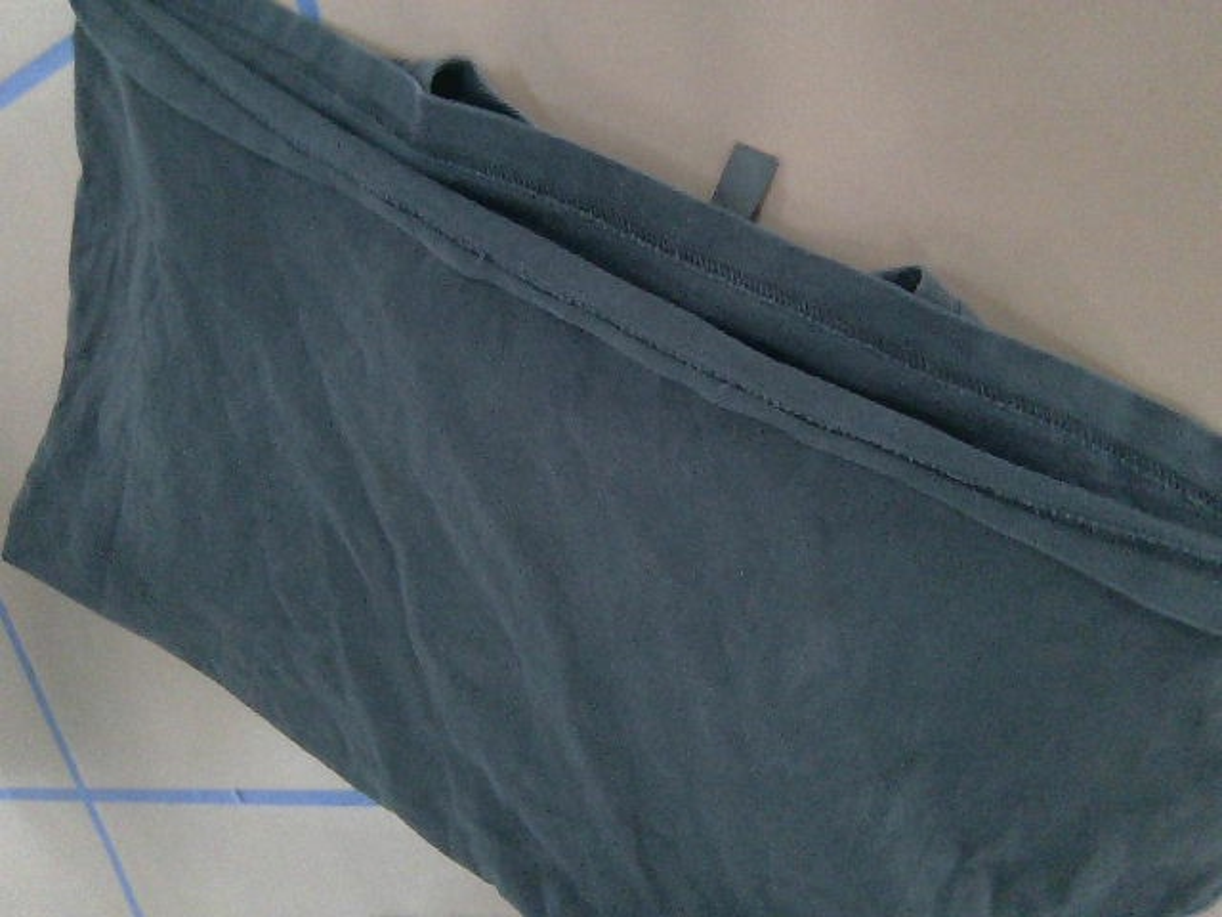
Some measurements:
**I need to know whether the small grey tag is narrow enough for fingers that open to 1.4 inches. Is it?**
Yes

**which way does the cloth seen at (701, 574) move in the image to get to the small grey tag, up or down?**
up

